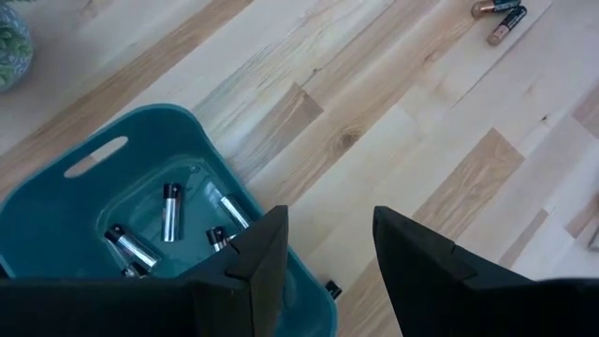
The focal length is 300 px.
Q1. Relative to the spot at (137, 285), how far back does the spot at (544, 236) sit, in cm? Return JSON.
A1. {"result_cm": 26.1}

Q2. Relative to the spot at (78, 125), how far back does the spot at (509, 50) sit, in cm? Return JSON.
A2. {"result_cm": 4.6}

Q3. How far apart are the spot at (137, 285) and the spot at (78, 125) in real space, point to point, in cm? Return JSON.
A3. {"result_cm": 31.0}

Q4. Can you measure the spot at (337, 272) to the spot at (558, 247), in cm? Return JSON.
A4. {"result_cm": 22.3}

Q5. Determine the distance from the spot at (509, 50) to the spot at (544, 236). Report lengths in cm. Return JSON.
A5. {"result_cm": 19.7}

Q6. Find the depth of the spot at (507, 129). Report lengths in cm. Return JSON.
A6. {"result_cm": 31.0}

